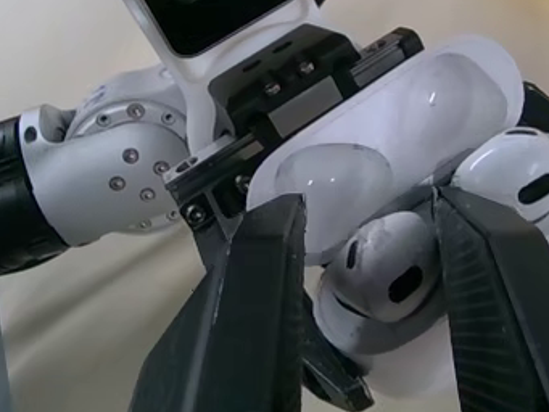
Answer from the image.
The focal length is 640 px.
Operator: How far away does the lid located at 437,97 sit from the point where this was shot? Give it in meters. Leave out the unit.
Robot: 0.115
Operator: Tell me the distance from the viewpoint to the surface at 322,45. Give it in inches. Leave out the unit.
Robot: 6.7
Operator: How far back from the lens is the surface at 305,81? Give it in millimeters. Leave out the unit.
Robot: 167
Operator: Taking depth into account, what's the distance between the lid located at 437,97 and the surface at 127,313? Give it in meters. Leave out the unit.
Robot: 0.218
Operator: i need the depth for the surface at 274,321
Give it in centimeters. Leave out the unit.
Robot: 6.7
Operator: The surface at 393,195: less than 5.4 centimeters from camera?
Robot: no
